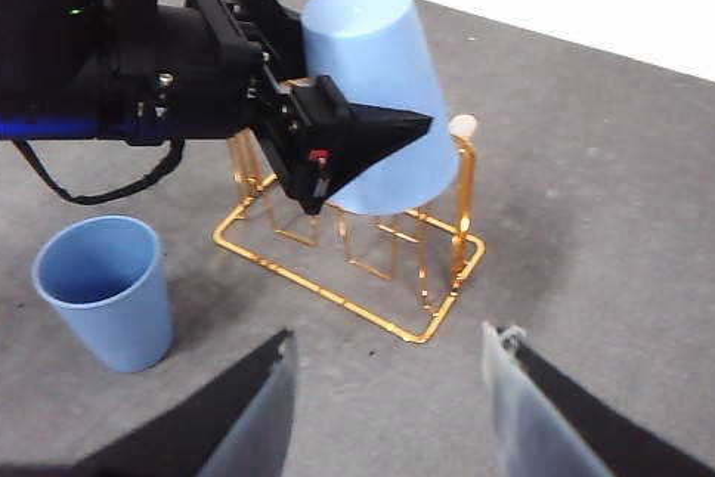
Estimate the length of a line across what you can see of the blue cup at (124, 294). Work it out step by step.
Actual span ≈ 11.7 cm
Opposite edges: (66, 229), (169, 345)
Apparent span = √((169 - 66)² + (345 - 229)²) = 155 px
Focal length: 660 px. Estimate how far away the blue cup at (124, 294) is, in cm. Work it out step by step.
Depth = focal length · actual span / apparent span = 660 · 11.7 / 155 = 49.8 cm
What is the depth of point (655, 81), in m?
0.788
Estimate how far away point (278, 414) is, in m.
0.111
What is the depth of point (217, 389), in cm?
9.9
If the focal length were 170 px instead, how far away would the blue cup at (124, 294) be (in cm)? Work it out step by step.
Depth = focal length · actual span / apparent span = 170 · 11.7 / 155 = 12.8 cm
